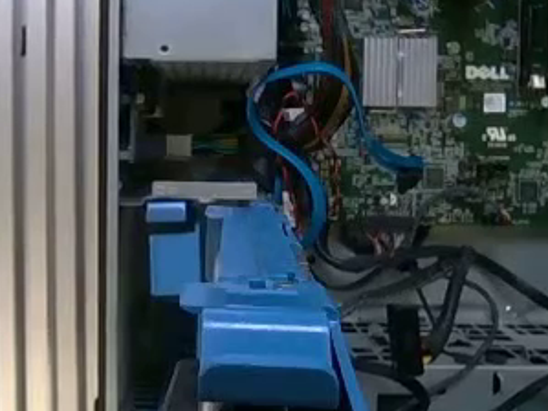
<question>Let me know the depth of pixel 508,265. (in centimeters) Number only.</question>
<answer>47.9</answer>
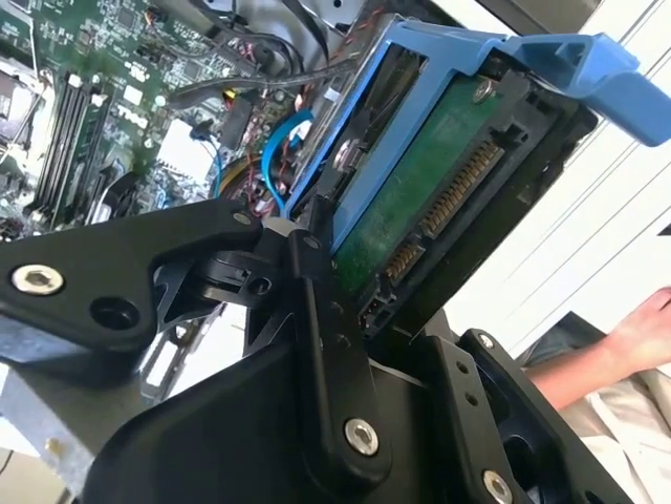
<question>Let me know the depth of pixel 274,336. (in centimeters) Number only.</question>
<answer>9.8</answer>
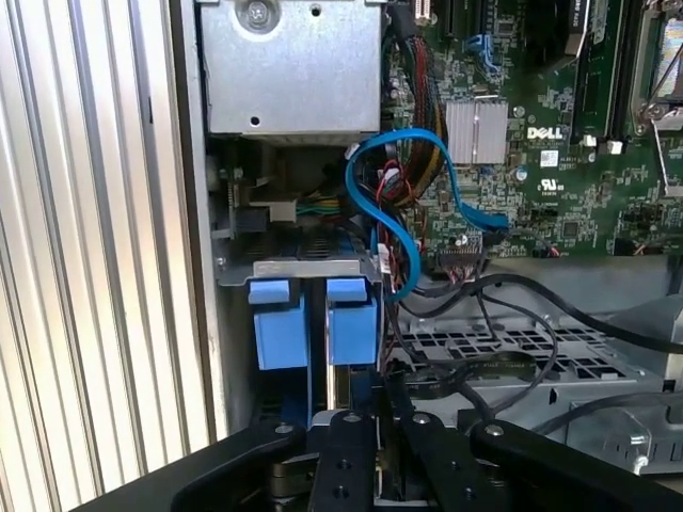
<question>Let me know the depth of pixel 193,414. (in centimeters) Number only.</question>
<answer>34.5</answer>
